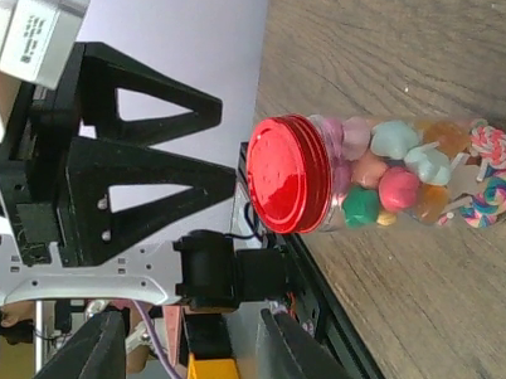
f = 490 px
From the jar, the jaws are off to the left as seen in the photo.
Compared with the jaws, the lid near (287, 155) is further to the right in the image.
